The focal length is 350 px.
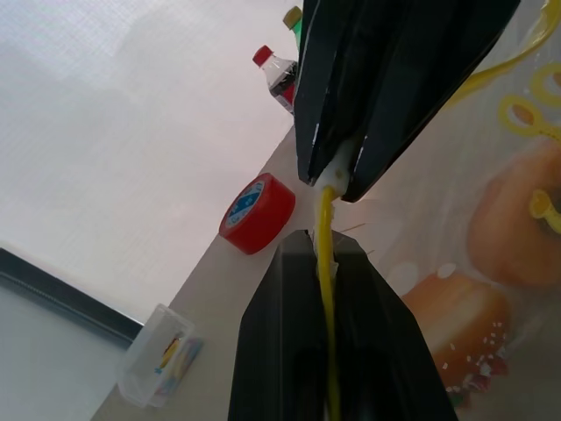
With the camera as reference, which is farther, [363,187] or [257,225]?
[257,225]

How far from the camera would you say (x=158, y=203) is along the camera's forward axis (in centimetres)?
84.9

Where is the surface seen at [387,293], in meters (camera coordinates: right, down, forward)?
(0.020, 0.015, 0.066)

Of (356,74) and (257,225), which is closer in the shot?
(356,74)

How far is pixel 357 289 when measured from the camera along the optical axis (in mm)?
65

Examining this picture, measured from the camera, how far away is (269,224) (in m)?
0.529

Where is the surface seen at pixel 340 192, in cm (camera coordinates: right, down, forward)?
(1.3, -0.5, 7.8)

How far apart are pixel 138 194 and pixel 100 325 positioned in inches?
12.32

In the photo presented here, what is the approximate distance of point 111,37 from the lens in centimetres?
74.5

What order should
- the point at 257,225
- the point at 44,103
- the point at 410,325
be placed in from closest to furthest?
the point at 410,325 < the point at 257,225 < the point at 44,103

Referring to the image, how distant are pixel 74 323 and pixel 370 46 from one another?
36.50 inches

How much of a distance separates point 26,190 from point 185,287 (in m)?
0.393

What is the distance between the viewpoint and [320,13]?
0.073m

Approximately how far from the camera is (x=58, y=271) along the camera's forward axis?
30.71 inches

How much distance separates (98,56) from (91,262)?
0.453 meters

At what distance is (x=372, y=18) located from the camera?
0.068 metres

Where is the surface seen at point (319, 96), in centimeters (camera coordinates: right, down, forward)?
(0.8, -2.5, 7.4)

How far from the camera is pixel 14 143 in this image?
27.79 inches

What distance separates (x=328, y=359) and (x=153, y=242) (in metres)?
0.853

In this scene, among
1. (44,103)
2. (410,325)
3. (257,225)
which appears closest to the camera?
(410,325)

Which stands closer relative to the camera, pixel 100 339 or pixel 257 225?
pixel 257 225

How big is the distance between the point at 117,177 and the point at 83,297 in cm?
28.0

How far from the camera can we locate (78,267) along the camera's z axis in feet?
2.605
